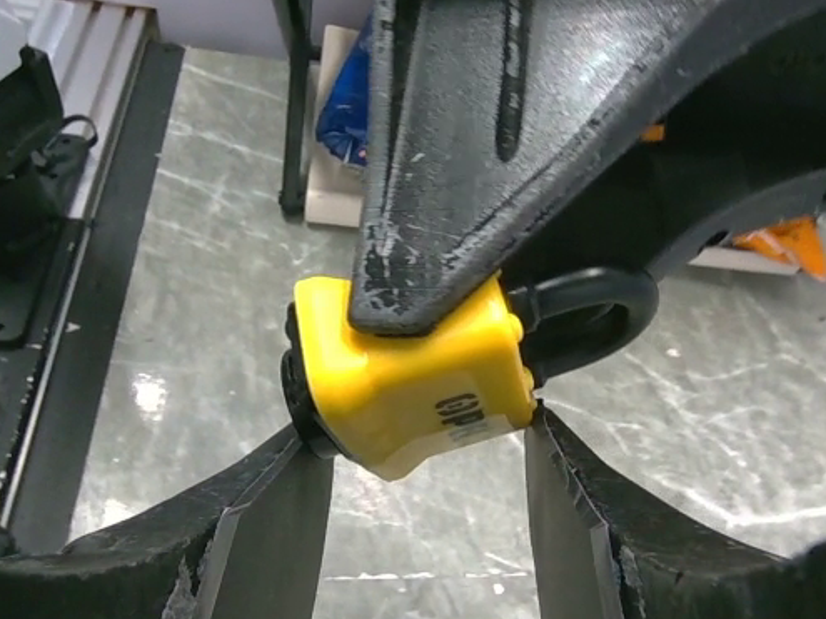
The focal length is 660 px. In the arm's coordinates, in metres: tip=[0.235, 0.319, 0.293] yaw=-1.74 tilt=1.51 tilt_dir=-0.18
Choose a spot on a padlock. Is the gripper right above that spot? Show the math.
Padlock: pixel (414, 384)
Spot straight below the gripper: (427, 424)
Offset right in the picture: about -0.010 m
Offset up in the picture: about -0.016 m (measured in the arm's xy plane; from this camera angle, the point appears above the landing spot)
Picture right, in the arm's axes = (cos(yaw), sin(yaw)) = (cos(-1.74), sin(-1.74)) = (-0.168, -0.986)
Picture up, in the arm's axes = (-sin(yaw), cos(yaw)) = (0.986, -0.168)
Move = offset right * picture right + offset up * picture up = -0.010 * (-0.168, -0.986) + (-0.016) * (0.986, -0.168) = (-0.014, 0.013) m
Target = tip + move = (0.235, 0.319) + (-0.014, 0.013) = (0.221, 0.332) m
Distance to move = sqrt((-0.014)^2 + 0.013^2) = 0.019 m
Lined up (within 0.02 m)? 0.019 < 0.02, so yes
